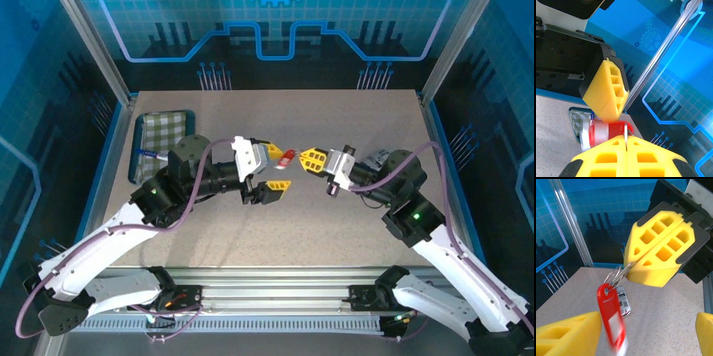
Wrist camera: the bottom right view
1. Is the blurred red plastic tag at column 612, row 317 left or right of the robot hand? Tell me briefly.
Hmm, left.
